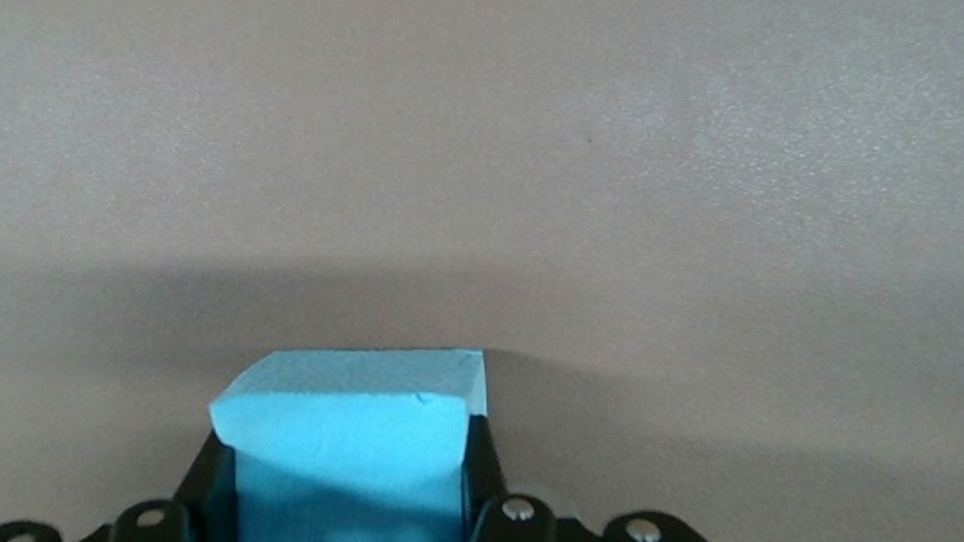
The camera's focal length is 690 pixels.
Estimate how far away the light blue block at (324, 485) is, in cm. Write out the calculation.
True span ≈ 4.4 cm
Opposite edges: (237, 485), (460, 485)
Apparent span = 460 - 237 = 223 px
Distance = focal length × true span / apparent span = 690 × 4.4 / 223 = 13.6 cm
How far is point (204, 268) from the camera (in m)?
0.21
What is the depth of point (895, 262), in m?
0.18
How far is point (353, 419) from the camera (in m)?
0.13
